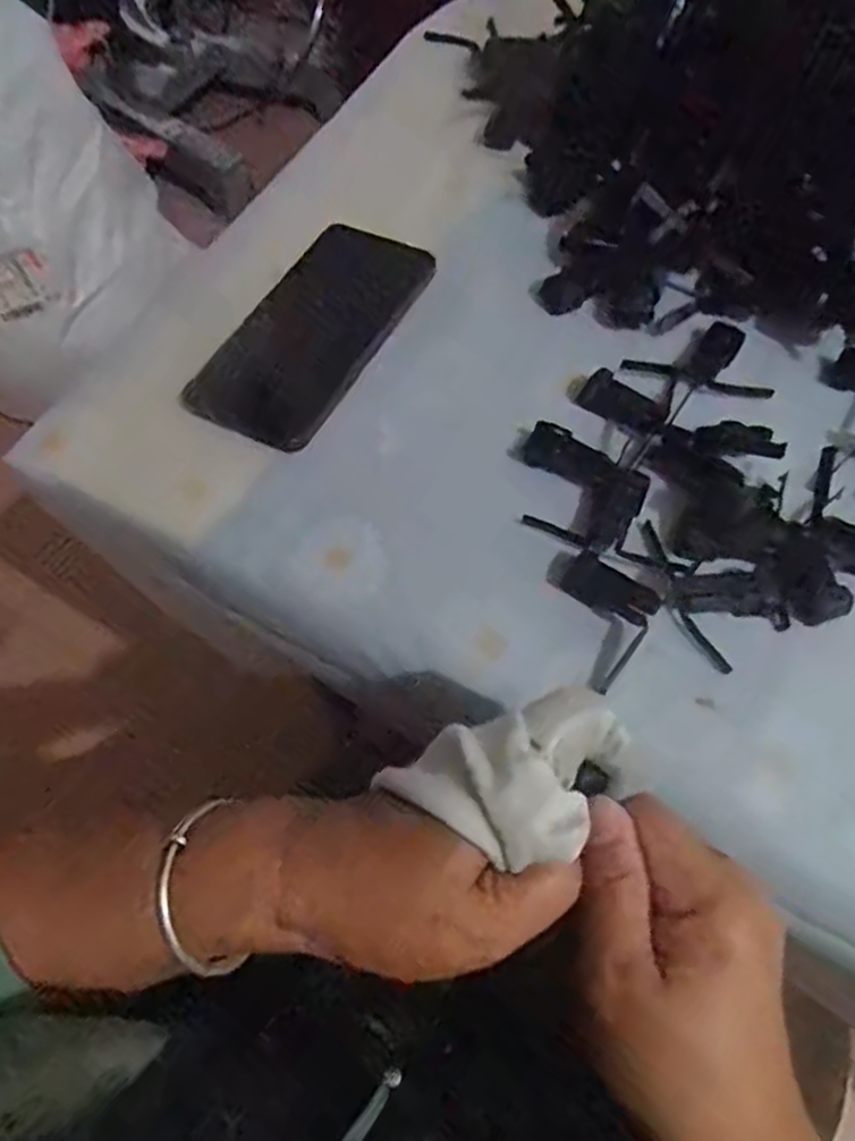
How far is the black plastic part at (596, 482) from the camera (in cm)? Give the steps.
Edge pixels: (515, 447), (637, 517)
Real size across the view: about 7.2 cm
Size in pixels = sqrt((637 - 515)^2 + (517 - 447)^2) = 141 px
Focal length: about 750 px
Depth = focal length * real size / size in pixels = 750 * 7.2 / 141 = 38.3 cm
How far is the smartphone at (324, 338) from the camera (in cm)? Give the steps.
Edge pixels: (388, 238), (233, 432)
Real size across the view: about 14.7 cm
Size in pixels = sqrt((388 - 233)^2 + (432 - 238)^2) = 248 px
Depth = focal length * real size / size in pixels = 750 * 14.7 / 248 = 44.5 cm
